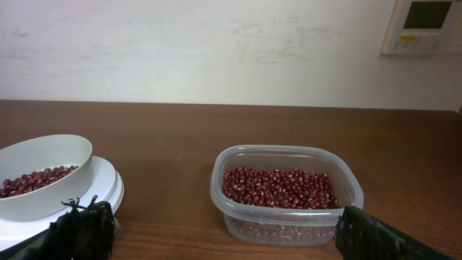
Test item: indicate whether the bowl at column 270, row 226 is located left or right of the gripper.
right
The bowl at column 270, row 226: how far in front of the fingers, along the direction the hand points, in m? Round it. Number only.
0.10
